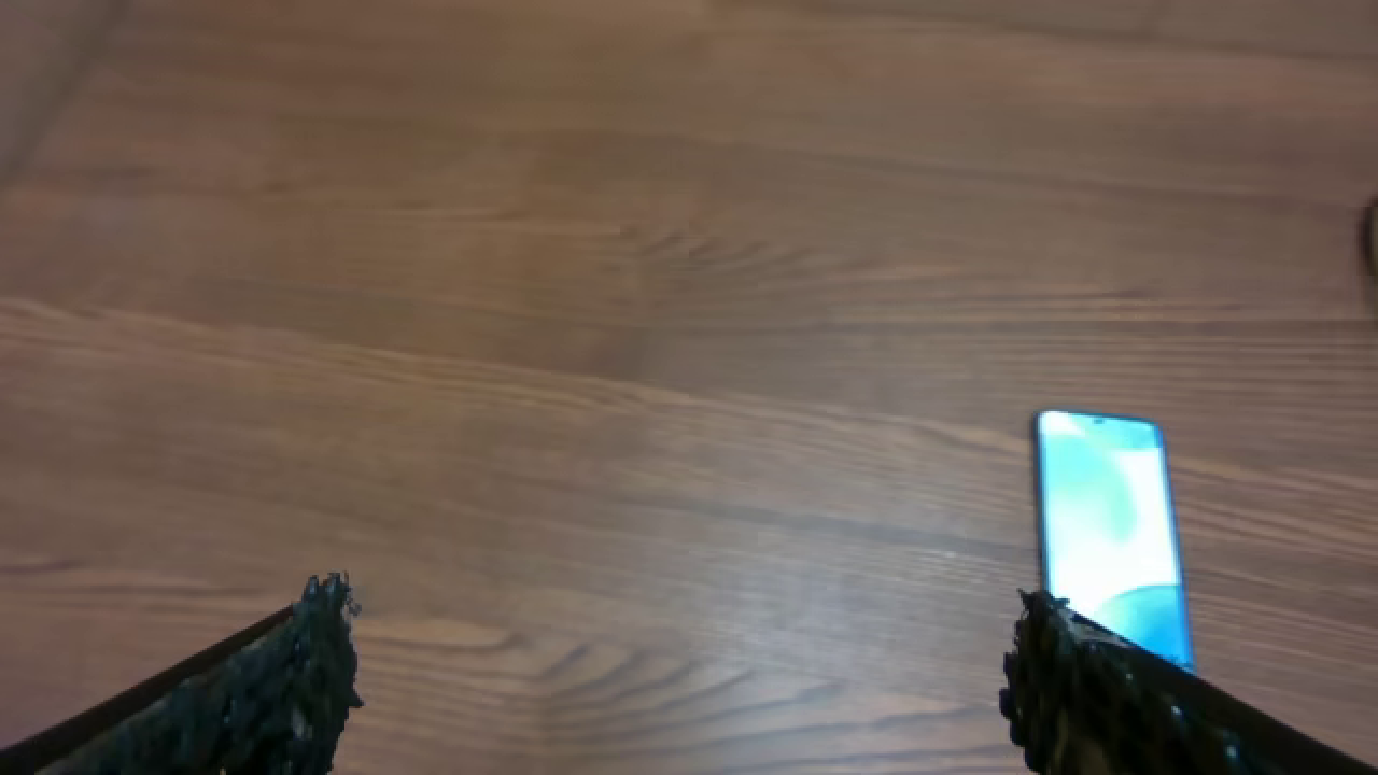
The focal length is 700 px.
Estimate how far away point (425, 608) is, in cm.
39.8
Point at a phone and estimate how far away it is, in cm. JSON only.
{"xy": [1107, 526], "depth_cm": 41.0}
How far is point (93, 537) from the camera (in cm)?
41.4
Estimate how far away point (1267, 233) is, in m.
0.503
